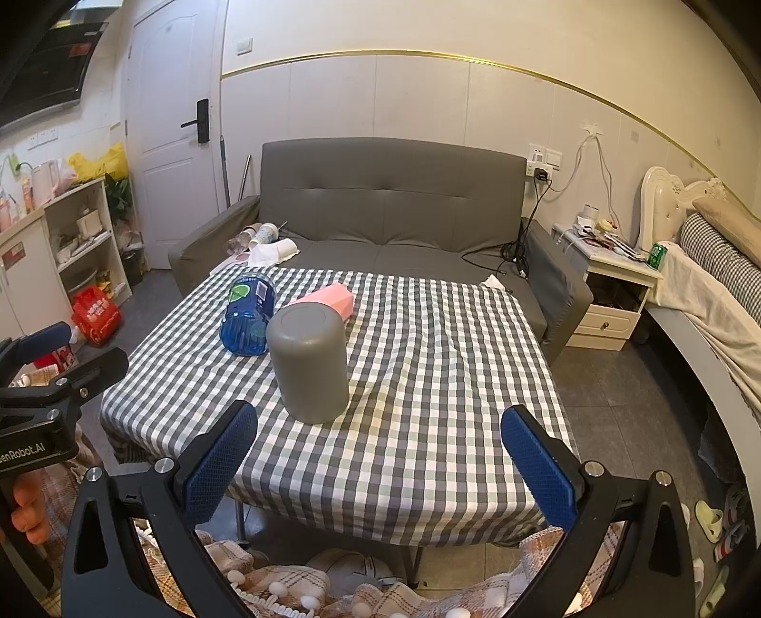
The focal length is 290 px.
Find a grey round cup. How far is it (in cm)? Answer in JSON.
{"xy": [305, 333], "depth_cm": 22.6}
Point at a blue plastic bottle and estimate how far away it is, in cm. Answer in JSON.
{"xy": [249, 310], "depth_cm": 31.2}
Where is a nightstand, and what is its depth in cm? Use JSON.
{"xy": [606, 273], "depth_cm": 90.7}
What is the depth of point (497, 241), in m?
1.128
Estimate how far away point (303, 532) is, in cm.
57.1
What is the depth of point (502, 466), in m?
0.234
